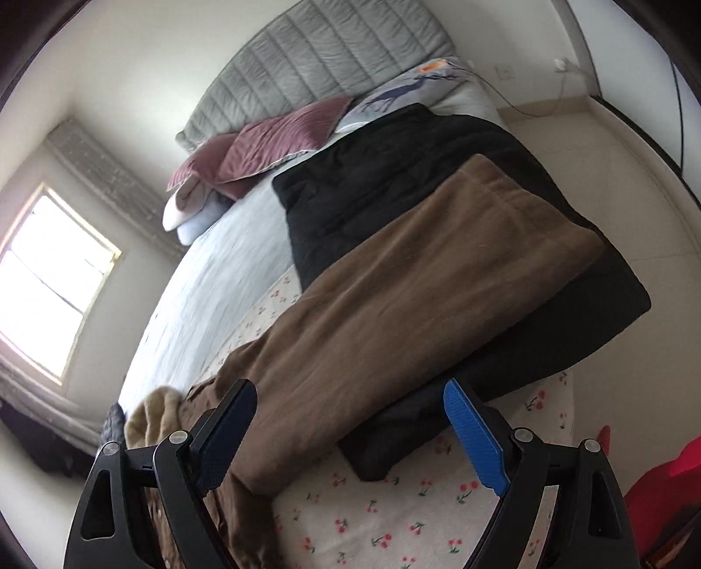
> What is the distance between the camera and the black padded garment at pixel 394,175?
12.4 in.
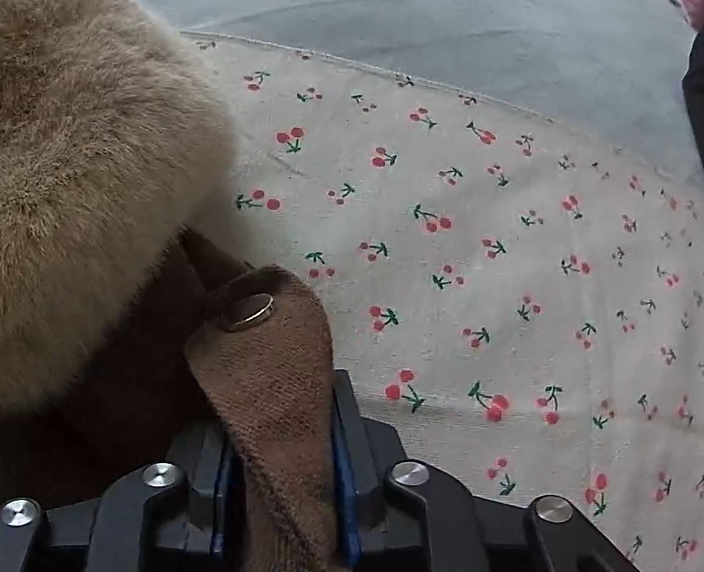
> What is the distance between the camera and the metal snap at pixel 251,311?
4.7 in.
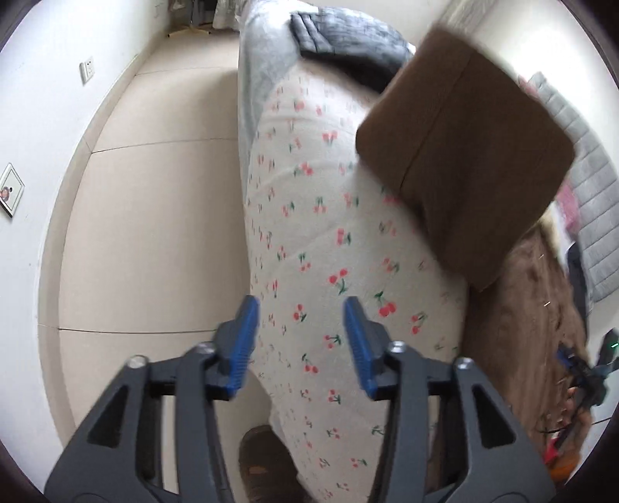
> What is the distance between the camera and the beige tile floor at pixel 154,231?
21.9 in.
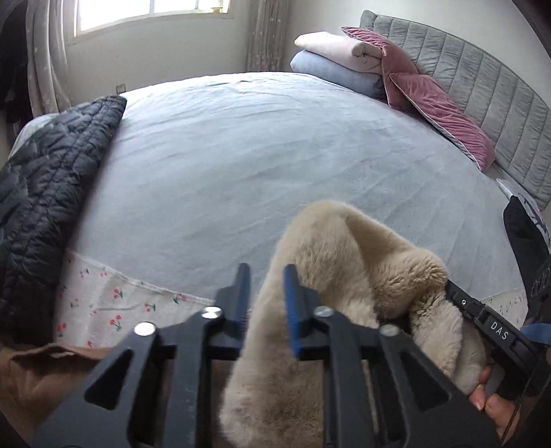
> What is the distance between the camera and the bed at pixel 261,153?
14.2 in.
